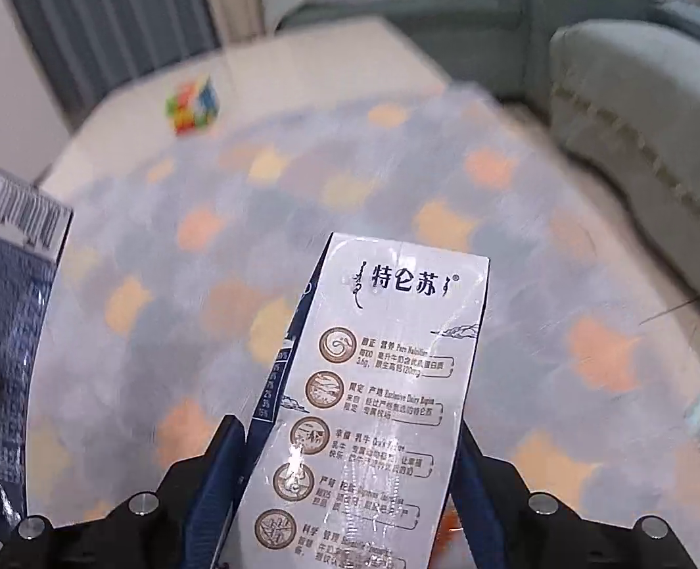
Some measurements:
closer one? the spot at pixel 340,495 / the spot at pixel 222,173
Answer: The spot at pixel 340,495.
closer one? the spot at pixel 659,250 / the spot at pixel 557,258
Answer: The spot at pixel 557,258.
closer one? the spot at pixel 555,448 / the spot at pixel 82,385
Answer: The spot at pixel 555,448.
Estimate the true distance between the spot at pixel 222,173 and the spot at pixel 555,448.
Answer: Around 372 mm.
